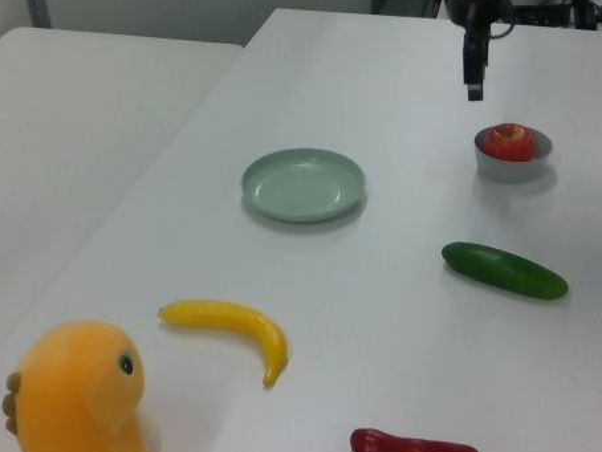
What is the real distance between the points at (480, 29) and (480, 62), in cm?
4.7
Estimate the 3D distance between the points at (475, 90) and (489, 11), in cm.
11.9
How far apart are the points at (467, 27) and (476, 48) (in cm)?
3.6
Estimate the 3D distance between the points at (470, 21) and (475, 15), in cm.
1.2
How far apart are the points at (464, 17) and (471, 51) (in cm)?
4.8
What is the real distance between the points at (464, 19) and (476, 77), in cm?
8.4
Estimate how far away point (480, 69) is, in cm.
114.7
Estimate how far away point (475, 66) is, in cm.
114.7
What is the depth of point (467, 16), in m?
1.135
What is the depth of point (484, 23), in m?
1.138
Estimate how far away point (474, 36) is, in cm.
115.2
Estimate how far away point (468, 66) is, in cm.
115.0
